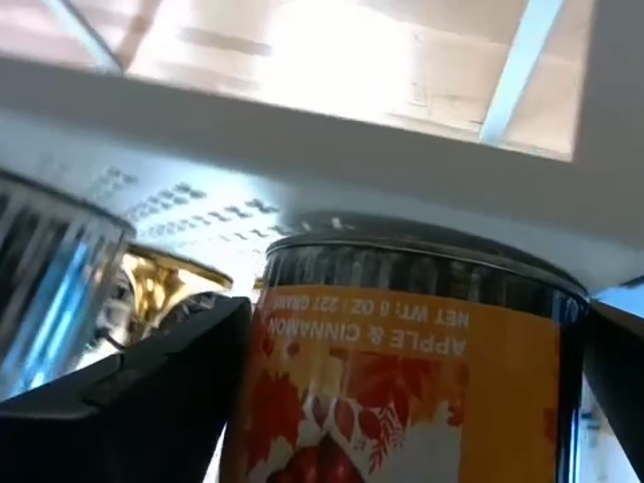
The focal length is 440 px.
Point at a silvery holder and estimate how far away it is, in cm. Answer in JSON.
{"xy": [408, 362], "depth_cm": 7.0}
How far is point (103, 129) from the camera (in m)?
0.077
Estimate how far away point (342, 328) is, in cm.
7.3
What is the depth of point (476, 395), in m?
0.070
